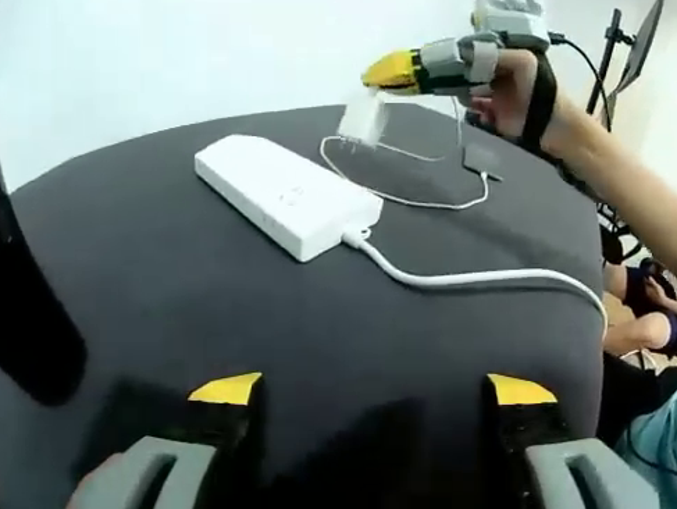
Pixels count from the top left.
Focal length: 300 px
(1) Which one's further back, the dark round table at (x=168, y=289) or the pale block at (x=363, y=123)?
Solution: pale block
(2) I'd like the distance from the camera to the surface at (x=298, y=333). Measure in centimetres. Round it. Just the number.
Solution: 18
(3) Is it more than 40 centimeters from the camera to the white power strip at (x=282, y=195)?
Solution: Nope.
(4) Quick sanity check: the surface at (x=159, y=404) more than 25 centimeters out from the camera?
Solution: Nope.
(5) For this image, determine the depth of the surface at (x=312, y=431). Measure in centimetres. Round it. Just the number.
Solution: 13
(6) Estimate the camera's range to the surface at (x=602, y=213). Measure in centimetres. Round it. Just the number.
Solution: 142
